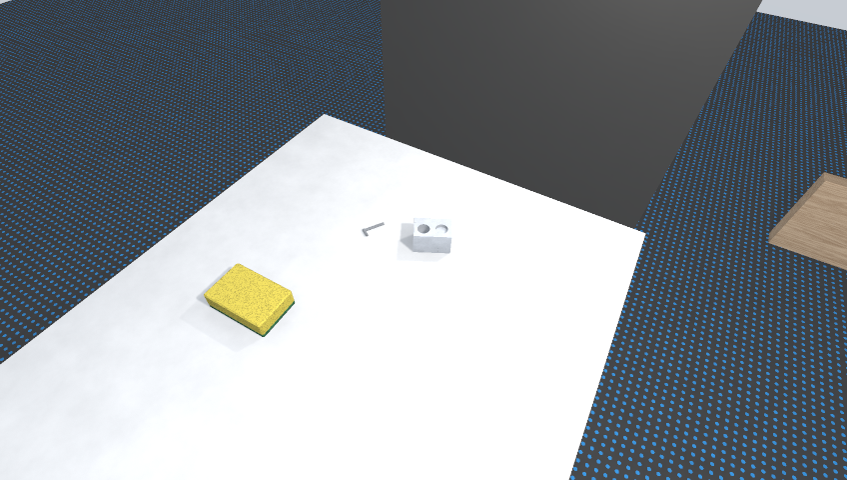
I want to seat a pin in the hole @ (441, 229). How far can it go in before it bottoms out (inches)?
0.3
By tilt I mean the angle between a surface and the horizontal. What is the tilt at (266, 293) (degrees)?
0
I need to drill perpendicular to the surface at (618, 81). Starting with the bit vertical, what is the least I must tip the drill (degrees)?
90
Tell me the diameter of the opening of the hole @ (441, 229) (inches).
0.9
